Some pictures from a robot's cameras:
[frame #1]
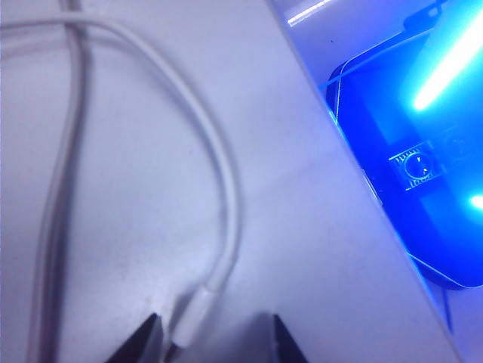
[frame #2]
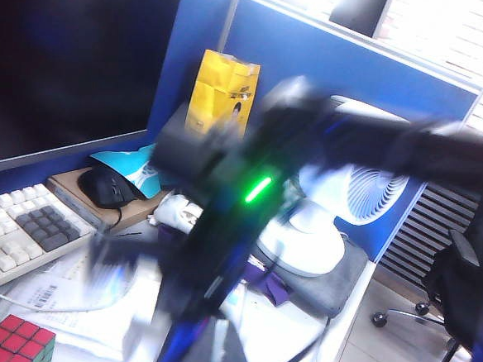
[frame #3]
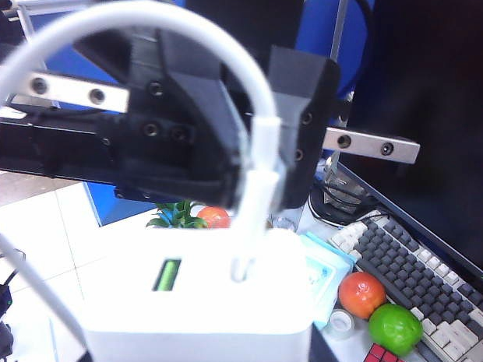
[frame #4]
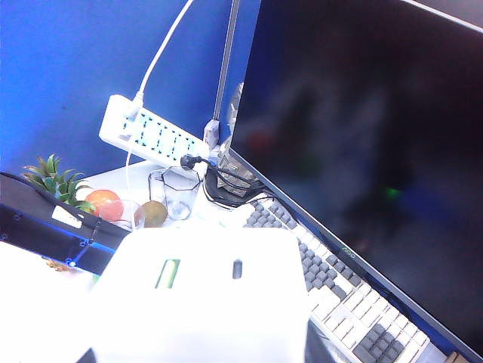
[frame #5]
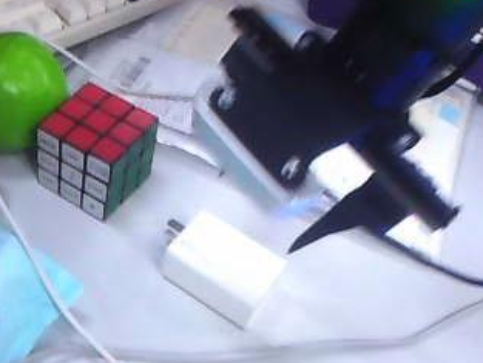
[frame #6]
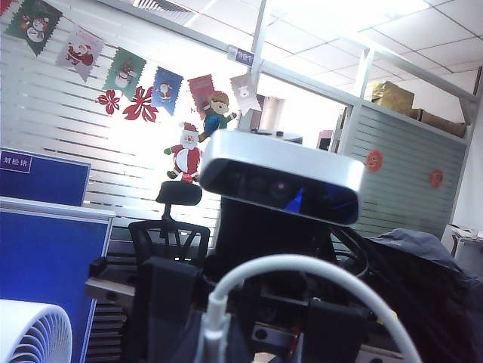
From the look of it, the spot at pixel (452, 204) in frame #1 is 23 inches from the camera.
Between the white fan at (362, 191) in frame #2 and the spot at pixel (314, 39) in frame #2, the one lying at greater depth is the spot at pixel (314, 39) in frame #2.
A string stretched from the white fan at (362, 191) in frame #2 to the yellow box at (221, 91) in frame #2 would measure 15 inches.
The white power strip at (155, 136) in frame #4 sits 30 inches from the camera.
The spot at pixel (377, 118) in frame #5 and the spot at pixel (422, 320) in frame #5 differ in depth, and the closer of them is the spot at pixel (377, 118) in frame #5.
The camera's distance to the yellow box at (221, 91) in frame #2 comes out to 33 inches.
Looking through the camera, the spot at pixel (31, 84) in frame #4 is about 24 inches away.
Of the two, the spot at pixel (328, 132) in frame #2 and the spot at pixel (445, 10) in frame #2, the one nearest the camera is the spot at pixel (328, 132) in frame #2.
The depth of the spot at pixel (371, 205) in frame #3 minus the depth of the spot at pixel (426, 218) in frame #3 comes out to 9 inches.
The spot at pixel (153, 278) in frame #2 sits 24 inches from the camera.
